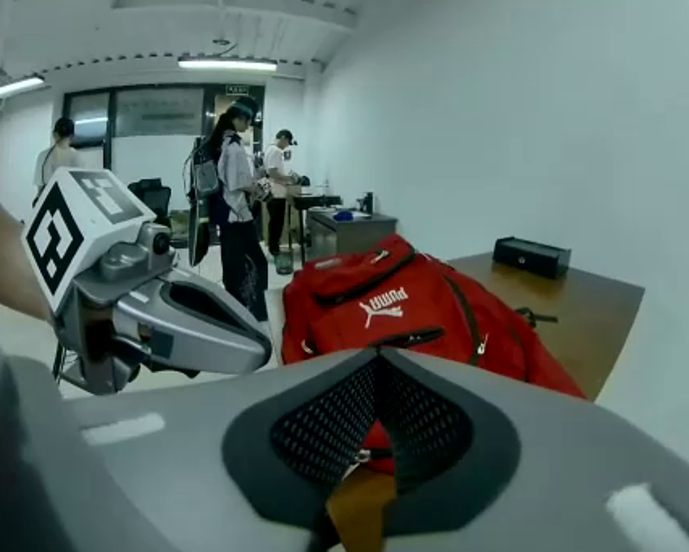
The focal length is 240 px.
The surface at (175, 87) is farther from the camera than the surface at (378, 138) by 137 cm.
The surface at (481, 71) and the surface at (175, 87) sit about 508 cm from each other.
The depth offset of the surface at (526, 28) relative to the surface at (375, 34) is -109 cm.
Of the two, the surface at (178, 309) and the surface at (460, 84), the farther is the surface at (460, 84).
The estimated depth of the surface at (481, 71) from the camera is 82 cm.
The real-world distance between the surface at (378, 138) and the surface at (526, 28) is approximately 144 cm.
